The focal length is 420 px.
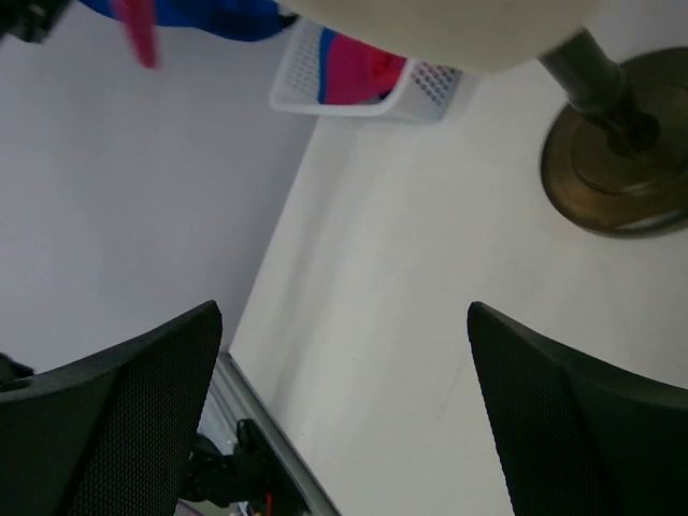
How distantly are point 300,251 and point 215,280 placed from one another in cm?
21.6

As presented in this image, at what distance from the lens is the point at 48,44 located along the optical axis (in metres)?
0.580

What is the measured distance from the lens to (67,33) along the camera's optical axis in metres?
0.586

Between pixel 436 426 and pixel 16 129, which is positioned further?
pixel 16 129

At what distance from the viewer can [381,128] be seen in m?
0.622

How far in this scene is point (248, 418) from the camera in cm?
68.0

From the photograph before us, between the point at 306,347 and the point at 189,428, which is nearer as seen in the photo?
the point at 189,428

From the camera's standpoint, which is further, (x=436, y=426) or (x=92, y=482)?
(x=436, y=426)

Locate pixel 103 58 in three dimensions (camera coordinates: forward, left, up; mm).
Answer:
(618, 365, 301)

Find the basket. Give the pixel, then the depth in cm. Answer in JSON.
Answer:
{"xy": [414, 91], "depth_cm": 46.4}

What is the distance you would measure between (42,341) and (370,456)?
0.570 meters

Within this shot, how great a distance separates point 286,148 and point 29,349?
1.823ft

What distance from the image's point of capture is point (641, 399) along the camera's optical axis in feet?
0.215

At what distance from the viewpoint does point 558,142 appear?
378mm

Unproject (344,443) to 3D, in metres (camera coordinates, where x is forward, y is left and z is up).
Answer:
(0.519, 0.005, -0.226)

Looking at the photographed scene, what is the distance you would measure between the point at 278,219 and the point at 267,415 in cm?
37.6

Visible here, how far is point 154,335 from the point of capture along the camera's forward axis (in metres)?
0.108

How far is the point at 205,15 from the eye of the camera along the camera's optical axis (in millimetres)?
509
